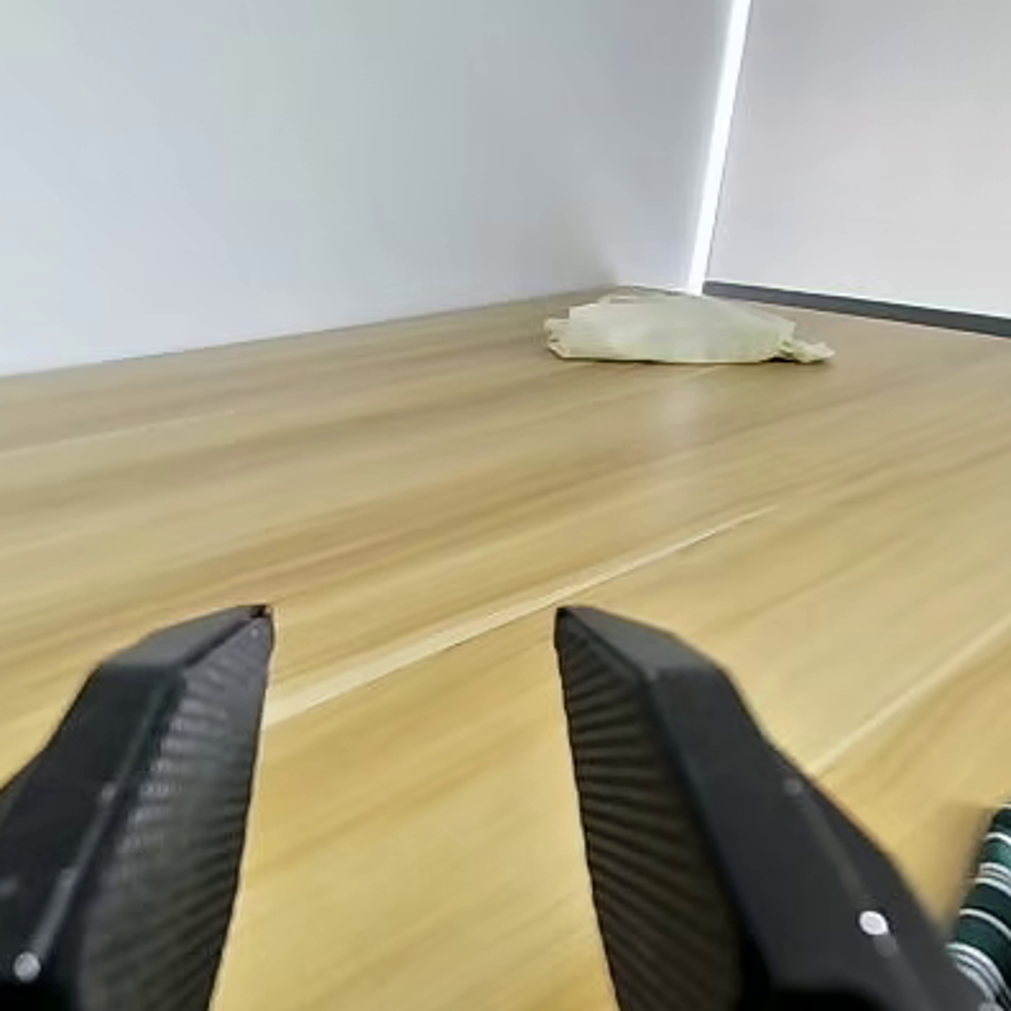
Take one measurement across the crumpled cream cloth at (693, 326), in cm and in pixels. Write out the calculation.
True size ≈ 20.2 cm
Opposite edges: (545, 326), (797, 326)
Size in pixels = 797 - 545 = 252 px
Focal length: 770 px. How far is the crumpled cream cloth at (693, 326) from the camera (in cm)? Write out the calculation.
Depth = focal length × true size / size in pixels = 770 × 20.2 / 252 = 61.7 cm
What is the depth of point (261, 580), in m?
0.341
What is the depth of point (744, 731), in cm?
6.6
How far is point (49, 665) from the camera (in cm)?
29.1
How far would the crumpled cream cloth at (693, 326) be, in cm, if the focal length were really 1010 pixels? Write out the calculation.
Depth = focal length × true size / size in pixels = 1010 × 20.2 / 252 = 81.0 cm
